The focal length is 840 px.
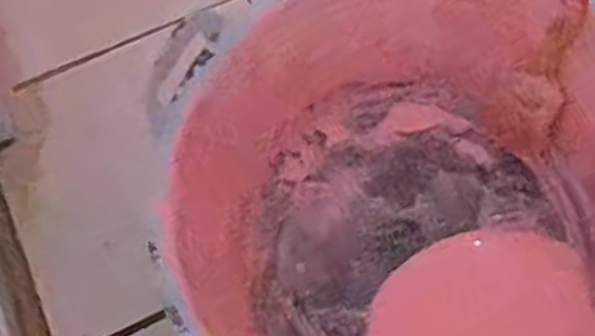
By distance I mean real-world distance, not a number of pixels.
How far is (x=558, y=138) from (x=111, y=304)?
0.444m

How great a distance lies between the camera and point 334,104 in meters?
0.832

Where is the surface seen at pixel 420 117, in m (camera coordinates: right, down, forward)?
(0.122, -0.050, 0.825)

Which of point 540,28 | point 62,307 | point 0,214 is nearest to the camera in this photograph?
point 540,28

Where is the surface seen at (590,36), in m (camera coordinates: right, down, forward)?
(0.244, -0.109, 0.687)

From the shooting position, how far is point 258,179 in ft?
2.633

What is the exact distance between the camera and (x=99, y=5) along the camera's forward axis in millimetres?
940

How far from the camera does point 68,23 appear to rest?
0.930 m

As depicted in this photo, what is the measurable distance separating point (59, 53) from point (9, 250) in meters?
0.212

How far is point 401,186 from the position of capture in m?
0.811

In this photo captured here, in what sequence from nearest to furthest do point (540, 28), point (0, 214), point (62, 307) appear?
point (540, 28) < point (62, 307) < point (0, 214)

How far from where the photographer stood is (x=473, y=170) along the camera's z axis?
31.67 inches

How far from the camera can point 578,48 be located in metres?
0.699

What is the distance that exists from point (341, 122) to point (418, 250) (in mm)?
146

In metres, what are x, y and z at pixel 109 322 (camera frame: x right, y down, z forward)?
(-0.174, 0.143, 0.804)

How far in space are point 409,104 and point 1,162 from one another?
40.0 centimetres

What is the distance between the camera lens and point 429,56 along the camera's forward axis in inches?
31.09

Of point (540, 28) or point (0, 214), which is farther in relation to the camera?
point (0, 214)

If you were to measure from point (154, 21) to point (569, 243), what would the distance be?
491 mm

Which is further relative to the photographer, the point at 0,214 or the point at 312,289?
the point at 0,214

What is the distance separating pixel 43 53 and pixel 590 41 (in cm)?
55.7

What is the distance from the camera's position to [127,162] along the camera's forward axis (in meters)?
0.862

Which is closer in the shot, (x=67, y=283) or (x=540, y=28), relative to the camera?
(x=540, y=28)
